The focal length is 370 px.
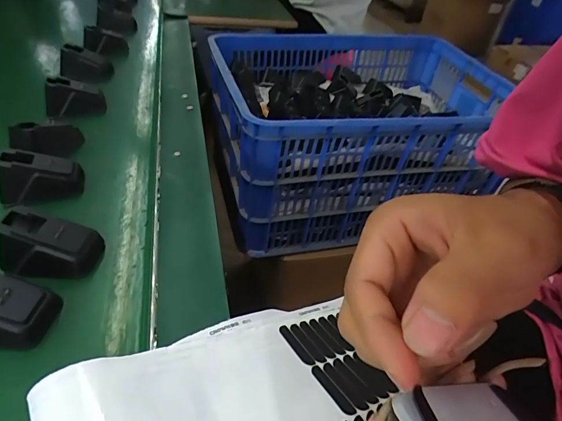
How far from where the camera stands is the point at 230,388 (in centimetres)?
21.6

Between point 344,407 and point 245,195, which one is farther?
point 245,195

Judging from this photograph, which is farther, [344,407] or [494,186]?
[494,186]

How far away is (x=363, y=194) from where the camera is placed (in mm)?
713

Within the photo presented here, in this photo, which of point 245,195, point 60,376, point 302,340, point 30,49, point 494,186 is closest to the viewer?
point 60,376

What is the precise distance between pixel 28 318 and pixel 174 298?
0.304 feet

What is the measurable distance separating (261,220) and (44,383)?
0.500 metres

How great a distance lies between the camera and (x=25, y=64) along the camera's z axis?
1075 mm

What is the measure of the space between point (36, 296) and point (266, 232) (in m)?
0.472

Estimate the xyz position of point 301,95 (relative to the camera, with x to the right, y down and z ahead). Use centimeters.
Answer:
(4.3, -24.4, 79.2)

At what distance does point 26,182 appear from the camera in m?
0.345

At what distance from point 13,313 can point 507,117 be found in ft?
1.347

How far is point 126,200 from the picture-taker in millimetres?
359

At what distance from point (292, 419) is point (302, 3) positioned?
145.7 cm

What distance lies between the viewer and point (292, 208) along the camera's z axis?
0.693 m

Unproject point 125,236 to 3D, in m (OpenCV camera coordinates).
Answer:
(-0.136, 0.023, 0.327)

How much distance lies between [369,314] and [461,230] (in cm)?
5.6

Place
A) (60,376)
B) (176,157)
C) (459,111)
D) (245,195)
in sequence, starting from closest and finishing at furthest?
(60,376), (176,157), (245,195), (459,111)

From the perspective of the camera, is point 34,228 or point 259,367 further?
point 34,228

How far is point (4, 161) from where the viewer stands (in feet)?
1.092

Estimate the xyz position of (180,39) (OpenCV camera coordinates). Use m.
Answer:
(-0.203, -0.345, 0.752)

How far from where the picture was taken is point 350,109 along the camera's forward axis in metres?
0.750

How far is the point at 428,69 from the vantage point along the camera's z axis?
0.955 m
